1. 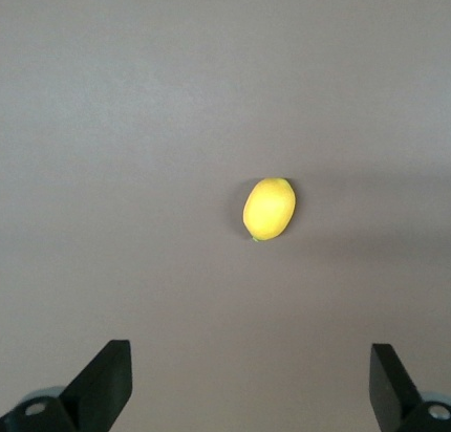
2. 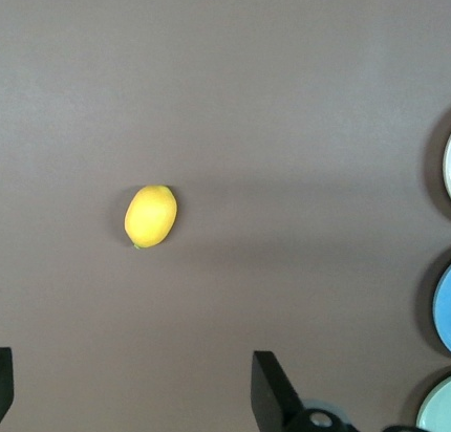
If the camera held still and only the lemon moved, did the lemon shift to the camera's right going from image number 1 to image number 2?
no
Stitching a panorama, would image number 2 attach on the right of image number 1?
yes
